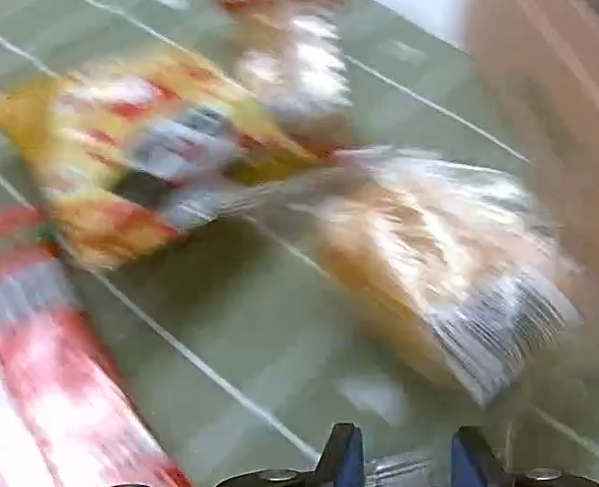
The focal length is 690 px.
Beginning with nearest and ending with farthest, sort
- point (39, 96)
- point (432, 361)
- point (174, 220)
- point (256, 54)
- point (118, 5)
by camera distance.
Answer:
point (432, 361) < point (174, 220) < point (39, 96) < point (256, 54) < point (118, 5)

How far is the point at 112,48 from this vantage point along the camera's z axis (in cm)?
29.1

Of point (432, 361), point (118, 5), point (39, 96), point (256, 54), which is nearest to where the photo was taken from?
point (432, 361)

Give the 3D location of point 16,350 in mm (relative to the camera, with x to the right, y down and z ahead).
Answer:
(-79, 28, 178)

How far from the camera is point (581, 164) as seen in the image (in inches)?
8.73

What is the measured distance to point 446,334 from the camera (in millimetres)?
158

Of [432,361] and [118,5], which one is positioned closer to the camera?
[432,361]

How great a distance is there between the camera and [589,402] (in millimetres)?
187

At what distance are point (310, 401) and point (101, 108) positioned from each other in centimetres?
11.4

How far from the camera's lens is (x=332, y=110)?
238mm

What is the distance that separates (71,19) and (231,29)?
7.9cm

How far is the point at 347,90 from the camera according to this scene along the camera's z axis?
0.28m

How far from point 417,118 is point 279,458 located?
15.3 cm

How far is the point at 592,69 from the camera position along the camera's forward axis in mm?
212

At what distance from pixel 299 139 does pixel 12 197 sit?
4.05 inches

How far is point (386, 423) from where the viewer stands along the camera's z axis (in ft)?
0.59

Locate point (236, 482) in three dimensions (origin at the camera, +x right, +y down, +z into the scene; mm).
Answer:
(-10, 35, 98)

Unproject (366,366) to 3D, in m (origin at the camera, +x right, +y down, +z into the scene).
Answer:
(0.019, 0.035, 0.193)

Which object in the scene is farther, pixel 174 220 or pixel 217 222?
pixel 217 222

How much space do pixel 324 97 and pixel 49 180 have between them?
0.10 m

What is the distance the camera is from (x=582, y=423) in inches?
7.19

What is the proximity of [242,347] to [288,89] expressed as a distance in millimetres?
97

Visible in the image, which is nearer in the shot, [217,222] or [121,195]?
[121,195]
